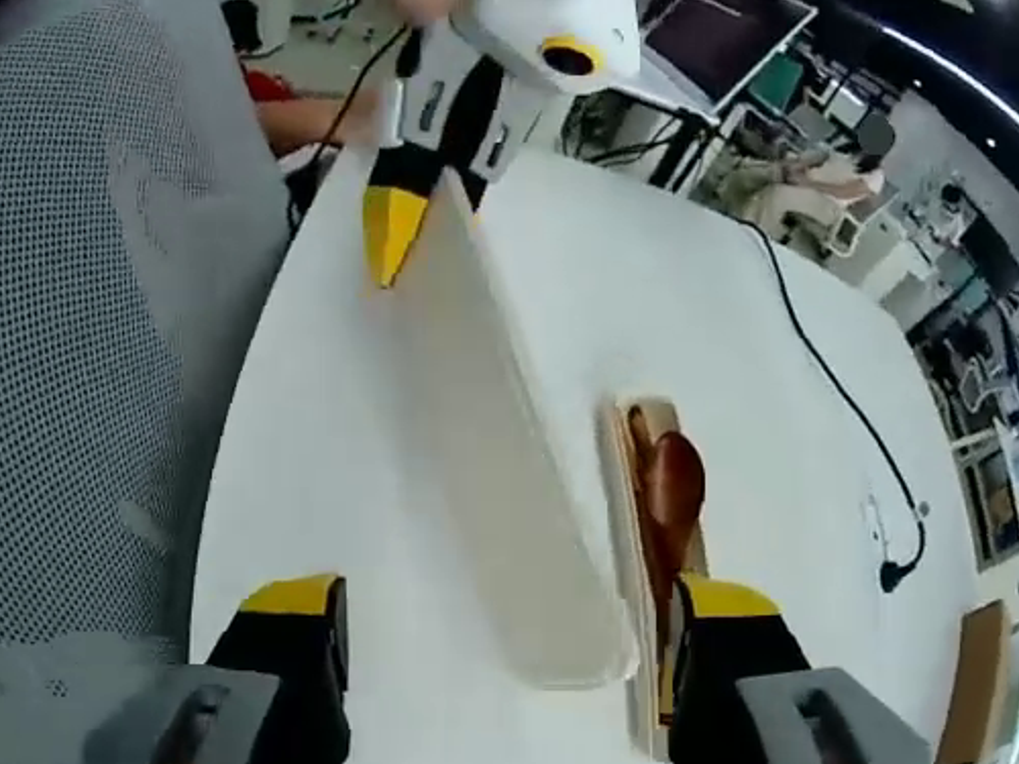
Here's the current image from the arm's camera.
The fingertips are 10 centimetres off the table.
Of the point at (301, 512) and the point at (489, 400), the point at (489, 400) is higher.
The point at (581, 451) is 0 centimetres above the table.
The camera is 23 centimetres above the table.
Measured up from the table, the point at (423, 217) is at 10 centimetres.
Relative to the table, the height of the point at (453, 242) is 11 centimetres.
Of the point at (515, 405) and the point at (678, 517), the point at (515, 405) is higher.
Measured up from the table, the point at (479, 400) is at 9 centimetres.
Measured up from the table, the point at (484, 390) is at 10 centimetres.
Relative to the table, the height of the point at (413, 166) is 13 centimetres.
